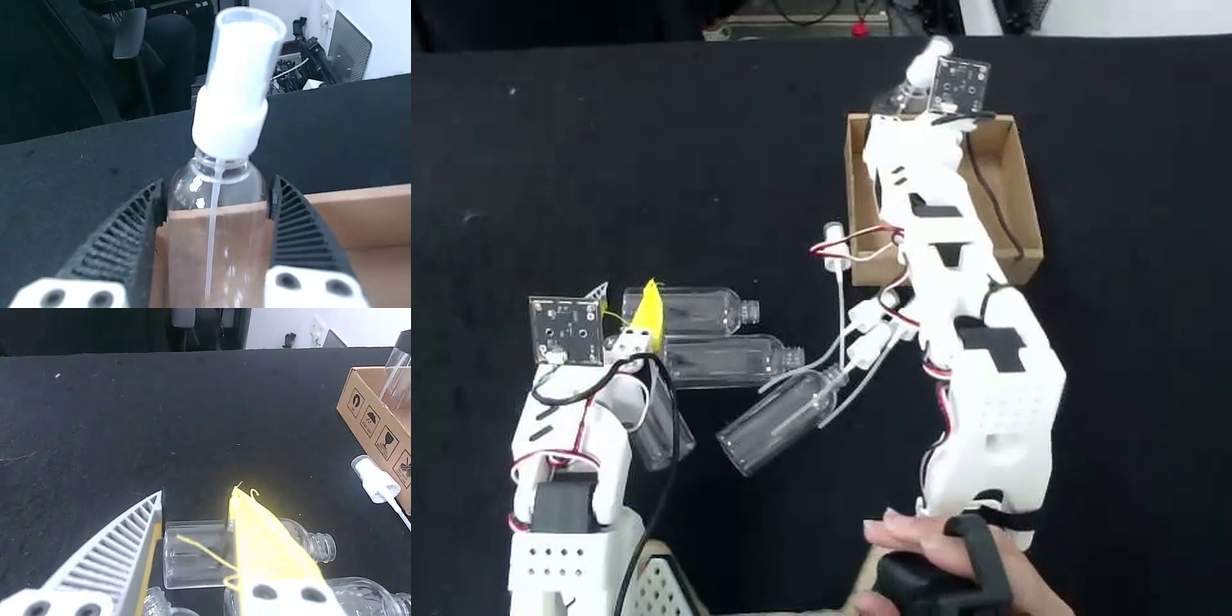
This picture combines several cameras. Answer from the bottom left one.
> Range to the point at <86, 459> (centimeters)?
The point at <86, 459> is at a depth of 29.2 cm.
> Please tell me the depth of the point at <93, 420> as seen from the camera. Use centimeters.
From where the picture was taken, the point at <93, 420> is about 33.9 cm away.
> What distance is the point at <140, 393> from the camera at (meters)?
The camera sees the point at <140, 393> at a depth of 0.378 m.
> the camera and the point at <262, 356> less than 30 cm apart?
Nope
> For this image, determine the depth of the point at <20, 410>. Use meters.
The point at <20, 410> appears at a camera distance of 0.355 m.
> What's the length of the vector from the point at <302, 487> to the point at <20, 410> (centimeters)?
The Euclidean distance from the point at <302, 487> to the point at <20, 410> measures 33.4 cm.
